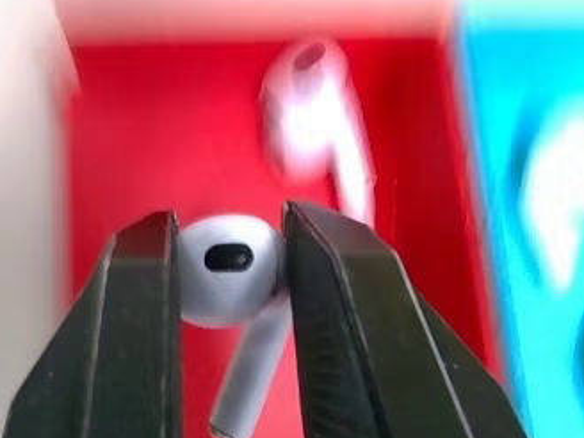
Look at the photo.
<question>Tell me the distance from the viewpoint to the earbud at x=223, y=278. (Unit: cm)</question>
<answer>9.5</answer>
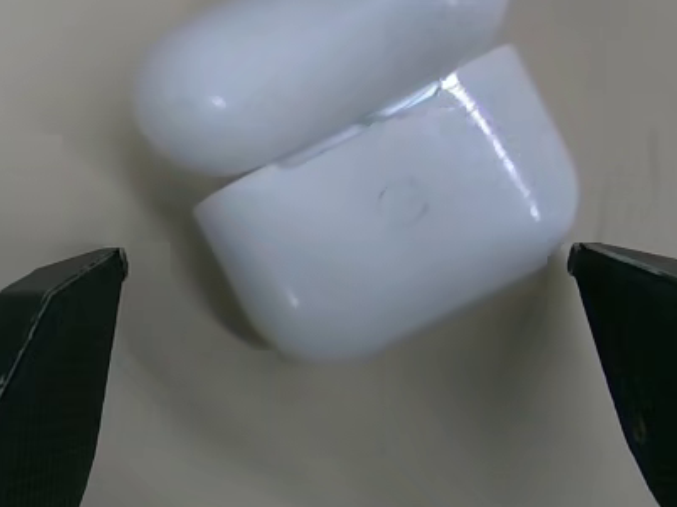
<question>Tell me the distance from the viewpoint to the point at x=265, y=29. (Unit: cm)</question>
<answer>8.3</answer>
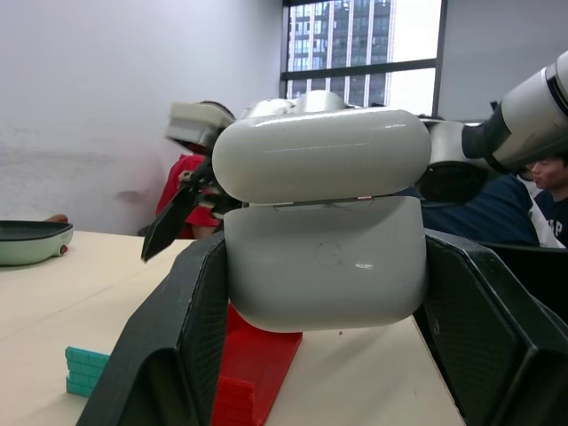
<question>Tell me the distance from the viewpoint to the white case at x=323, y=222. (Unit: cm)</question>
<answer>8.5</answer>
